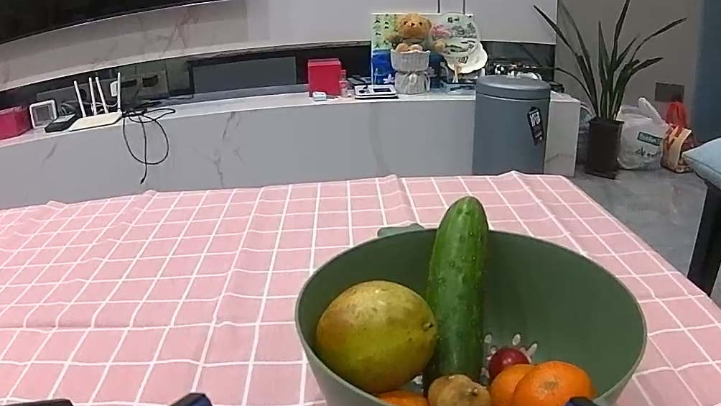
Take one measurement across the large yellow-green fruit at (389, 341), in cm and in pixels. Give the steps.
Actual size ≈ 6.2 cm
Edges: (328, 305), (428, 364)
Apparent size = √((428 − 328)² + (364 − 305)²) = 116 px
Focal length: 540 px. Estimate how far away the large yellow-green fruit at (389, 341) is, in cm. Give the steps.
Depth = focal length × actual size ÷ apparent size = 540 × 6.2 ÷ 116 = 28.9 cm
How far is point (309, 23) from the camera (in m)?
1.834
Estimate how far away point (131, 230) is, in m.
0.592
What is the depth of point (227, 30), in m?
1.795
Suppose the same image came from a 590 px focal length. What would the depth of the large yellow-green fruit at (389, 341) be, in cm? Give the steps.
Depth = focal length × actual size ÷ apparent size = 590 × 6.2 ÷ 116 = 31.5 cm
